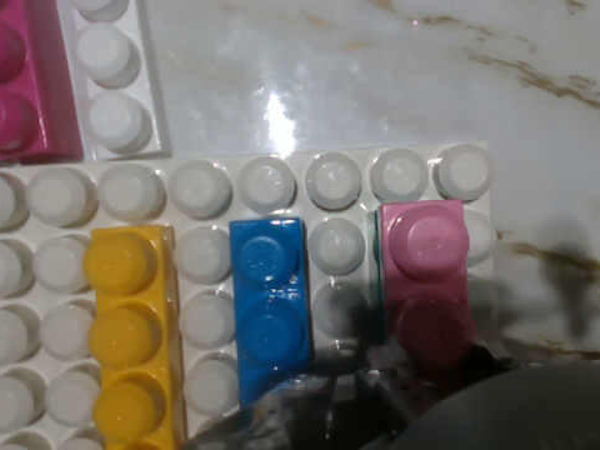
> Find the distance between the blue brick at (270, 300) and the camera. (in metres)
Approximately 0.228 meters.
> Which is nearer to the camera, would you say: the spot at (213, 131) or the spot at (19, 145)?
The spot at (19, 145).
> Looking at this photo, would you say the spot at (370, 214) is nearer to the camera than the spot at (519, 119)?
Yes.
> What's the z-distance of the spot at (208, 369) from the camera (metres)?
Approximately 0.257 meters.
